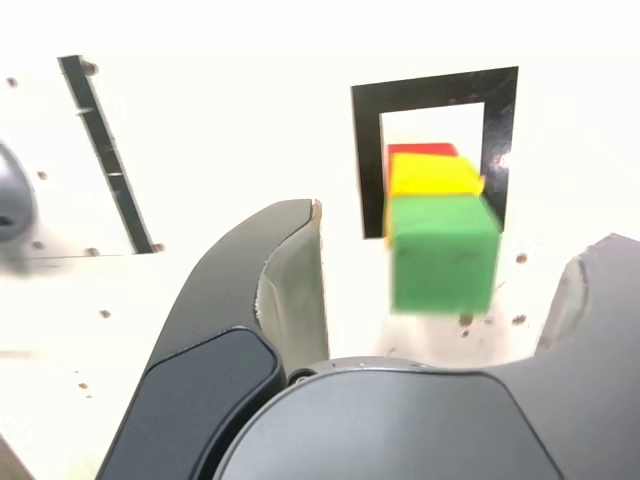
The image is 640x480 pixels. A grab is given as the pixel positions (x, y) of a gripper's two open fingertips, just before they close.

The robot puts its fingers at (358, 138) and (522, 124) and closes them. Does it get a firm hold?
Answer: No

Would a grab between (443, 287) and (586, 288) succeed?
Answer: No

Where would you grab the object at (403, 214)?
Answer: [[362, 236], [509, 232]]

